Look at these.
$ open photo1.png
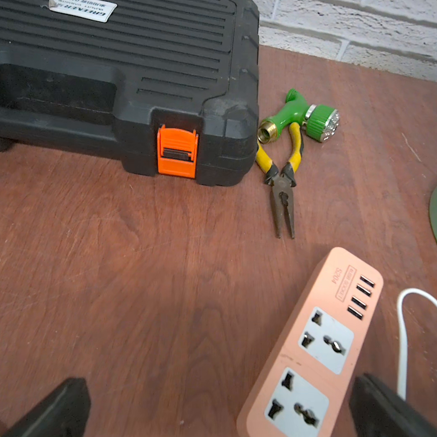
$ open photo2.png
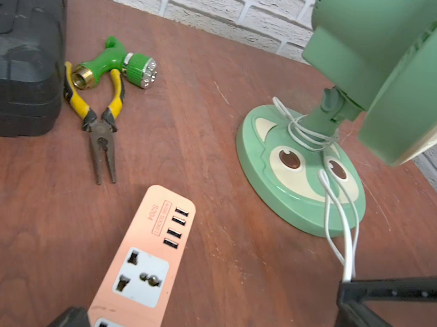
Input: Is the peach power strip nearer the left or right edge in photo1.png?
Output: Right.
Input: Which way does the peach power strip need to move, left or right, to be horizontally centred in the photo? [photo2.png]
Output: Right.
